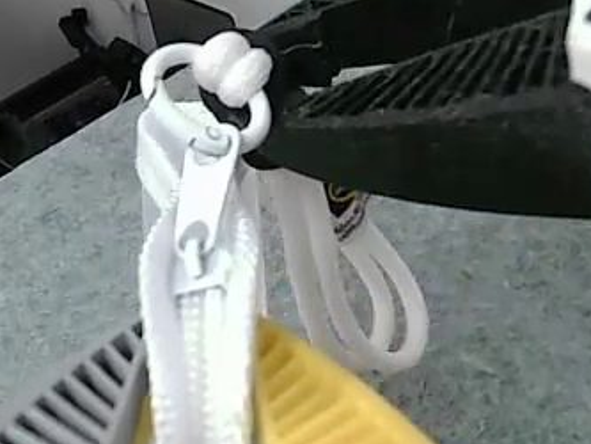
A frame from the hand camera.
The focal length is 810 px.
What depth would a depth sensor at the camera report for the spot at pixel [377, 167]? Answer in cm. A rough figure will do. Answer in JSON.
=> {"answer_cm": 16}
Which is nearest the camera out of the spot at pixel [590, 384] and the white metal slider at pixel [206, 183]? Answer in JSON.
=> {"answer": "white metal slider at pixel [206, 183]"}
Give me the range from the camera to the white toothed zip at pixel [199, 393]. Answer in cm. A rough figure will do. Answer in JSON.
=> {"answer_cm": 12}
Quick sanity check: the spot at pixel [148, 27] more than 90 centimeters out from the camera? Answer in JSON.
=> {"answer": true}
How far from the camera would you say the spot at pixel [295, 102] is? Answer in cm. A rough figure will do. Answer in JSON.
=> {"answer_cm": 18}
